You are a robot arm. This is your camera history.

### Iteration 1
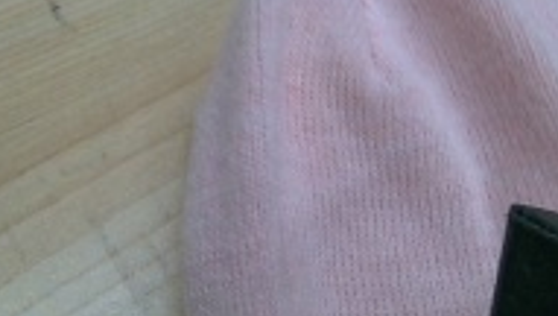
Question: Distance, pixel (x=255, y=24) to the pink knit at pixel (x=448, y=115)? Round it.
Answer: 5 cm

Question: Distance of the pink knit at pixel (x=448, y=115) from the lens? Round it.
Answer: 16 cm


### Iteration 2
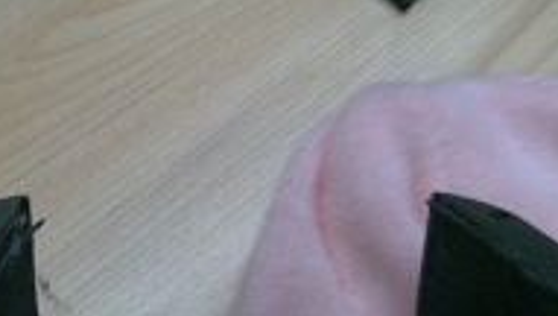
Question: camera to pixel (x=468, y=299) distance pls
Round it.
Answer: 9 cm

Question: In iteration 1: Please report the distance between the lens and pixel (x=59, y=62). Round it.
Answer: 16 cm


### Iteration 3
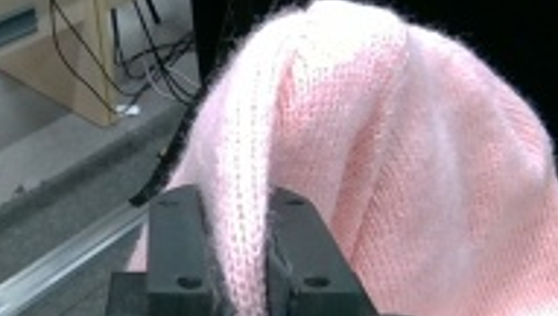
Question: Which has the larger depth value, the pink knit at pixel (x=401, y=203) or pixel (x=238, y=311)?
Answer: the pink knit at pixel (x=401, y=203)

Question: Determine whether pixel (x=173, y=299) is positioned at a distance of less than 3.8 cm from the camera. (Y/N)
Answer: N

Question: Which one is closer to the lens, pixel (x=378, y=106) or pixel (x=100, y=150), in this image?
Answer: pixel (x=378, y=106)

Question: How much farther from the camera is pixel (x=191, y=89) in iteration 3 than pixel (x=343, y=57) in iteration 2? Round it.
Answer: 166 cm

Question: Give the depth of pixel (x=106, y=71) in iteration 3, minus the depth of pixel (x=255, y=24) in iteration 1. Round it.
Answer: 147 cm

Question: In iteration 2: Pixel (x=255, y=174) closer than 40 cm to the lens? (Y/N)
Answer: Y

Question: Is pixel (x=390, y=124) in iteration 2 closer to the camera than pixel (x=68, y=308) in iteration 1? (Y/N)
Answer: N

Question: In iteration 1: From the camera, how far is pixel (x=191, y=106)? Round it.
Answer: 16 cm

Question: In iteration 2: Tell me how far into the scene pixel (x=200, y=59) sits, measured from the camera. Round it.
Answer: 20 cm

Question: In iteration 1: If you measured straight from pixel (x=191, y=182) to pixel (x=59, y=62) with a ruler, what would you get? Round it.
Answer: 5 cm

